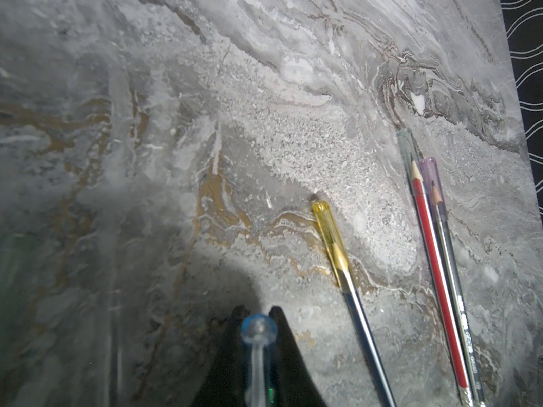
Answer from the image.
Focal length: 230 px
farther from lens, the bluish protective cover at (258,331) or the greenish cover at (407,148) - the greenish cover
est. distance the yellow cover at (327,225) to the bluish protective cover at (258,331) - 6 cm
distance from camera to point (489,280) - 23 cm
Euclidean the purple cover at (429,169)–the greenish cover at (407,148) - 3 cm
